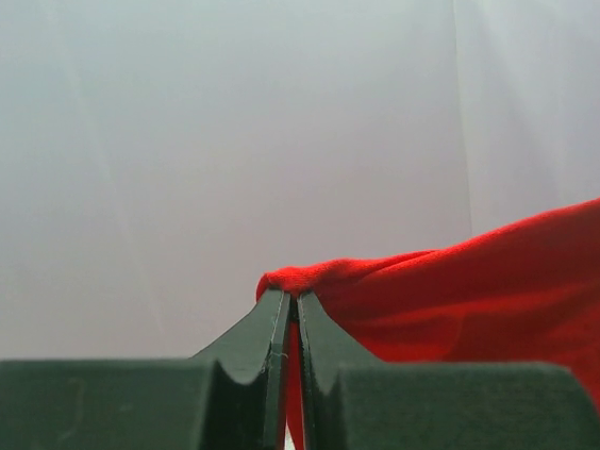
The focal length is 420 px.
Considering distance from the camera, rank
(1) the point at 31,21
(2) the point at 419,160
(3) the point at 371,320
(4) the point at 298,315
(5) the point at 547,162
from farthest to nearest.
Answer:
(2) the point at 419,160, (5) the point at 547,162, (1) the point at 31,21, (3) the point at 371,320, (4) the point at 298,315

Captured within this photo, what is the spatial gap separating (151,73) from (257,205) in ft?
1.014

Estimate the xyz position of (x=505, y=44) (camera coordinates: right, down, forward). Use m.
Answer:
(0.429, -0.376, 0.878)

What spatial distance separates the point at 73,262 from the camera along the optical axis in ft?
2.321

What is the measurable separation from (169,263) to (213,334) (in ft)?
0.570

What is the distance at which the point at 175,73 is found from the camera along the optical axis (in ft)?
2.479

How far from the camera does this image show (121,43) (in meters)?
0.713

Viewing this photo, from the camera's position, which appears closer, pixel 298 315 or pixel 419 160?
pixel 298 315

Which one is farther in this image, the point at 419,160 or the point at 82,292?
the point at 419,160

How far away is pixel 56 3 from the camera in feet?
2.185

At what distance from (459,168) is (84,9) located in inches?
34.44

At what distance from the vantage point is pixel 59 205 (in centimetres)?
69.0

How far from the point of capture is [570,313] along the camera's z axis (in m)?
0.177

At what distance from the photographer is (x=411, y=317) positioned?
15.9cm

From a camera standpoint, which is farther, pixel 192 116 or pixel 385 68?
pixel 385 68

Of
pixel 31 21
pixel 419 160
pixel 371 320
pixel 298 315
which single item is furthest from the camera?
pixel 419 160

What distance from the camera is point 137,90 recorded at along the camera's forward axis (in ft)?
2.397

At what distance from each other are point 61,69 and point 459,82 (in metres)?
0.849

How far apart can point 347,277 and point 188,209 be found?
26.92 inches

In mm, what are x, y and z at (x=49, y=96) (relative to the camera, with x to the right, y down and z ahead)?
(-407, -209, 672)

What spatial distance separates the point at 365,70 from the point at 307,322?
90.3 cm

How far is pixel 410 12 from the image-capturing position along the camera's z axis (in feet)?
3.068

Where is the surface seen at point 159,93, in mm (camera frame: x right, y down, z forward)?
(-252, -235, 746)
